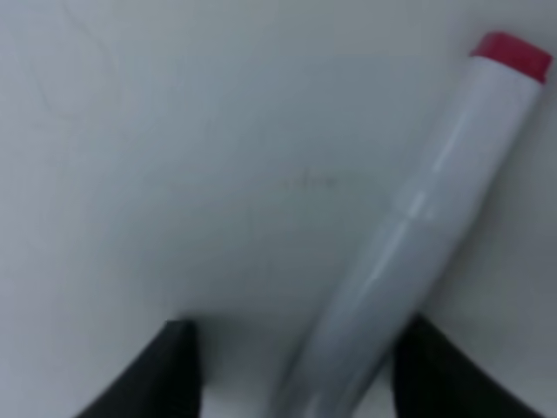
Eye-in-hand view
So how far is the red cap seen at x=513, y=57 from the spot at x=237, y=139 (centimeters)? A rough figure will do. Just the number.
Answer:
6
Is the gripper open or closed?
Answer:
The gripper is open, with a gap between its two fingers.
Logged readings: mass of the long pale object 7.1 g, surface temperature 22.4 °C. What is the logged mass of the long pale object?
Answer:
The logged mass of the long pale object is 7.1 g.
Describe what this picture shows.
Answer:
A blurry close-up shows a pale, pen-like stick with a red end lying across a light grey surface, with two dark gripper fingers at the bottom edge.
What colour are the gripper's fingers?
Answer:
The gripper's fingers are black.
